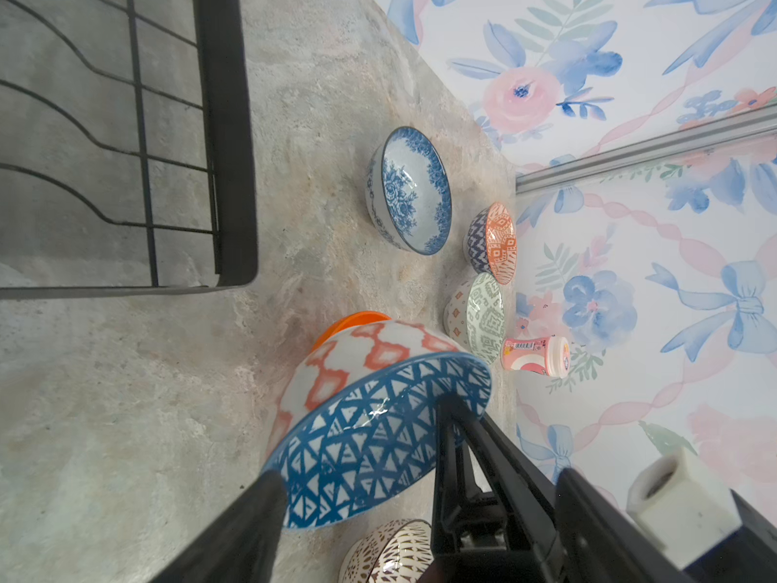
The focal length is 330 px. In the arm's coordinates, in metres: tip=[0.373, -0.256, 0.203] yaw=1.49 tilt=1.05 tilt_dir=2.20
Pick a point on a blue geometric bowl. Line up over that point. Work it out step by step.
Blue geometric bowl: at (358, 450)
Where the gripper would land: (176, 413)
Gap right in the image ≈ 0.065 m
Gap up in the image ≈ -0.020 m
Image right, in the arm's axes = (cos(yaw), sin(yaw)) = (cos(1.49), sin(1.49)) = (0.081, 0.997)
Image up, in the arm's axes = (-sin(yaw), cos(yaw)) = (-0.997, 0.081)
Move = gap right × image right + gap up × image up = 0.065 × (0.081, 0.997) + (-0.020) × (-0.997, 0.081) = (0.025, 0.063) m
Goal = tip + move = (0.373, -0.256) + (0.025, 0.063) = (0.398, -0.193) m
Distance to move = √(0.025² + 0.063²) = 0.068 m
Lined up to begin with (within 0.02 m)? 0.068 ≥ 0.02, so no
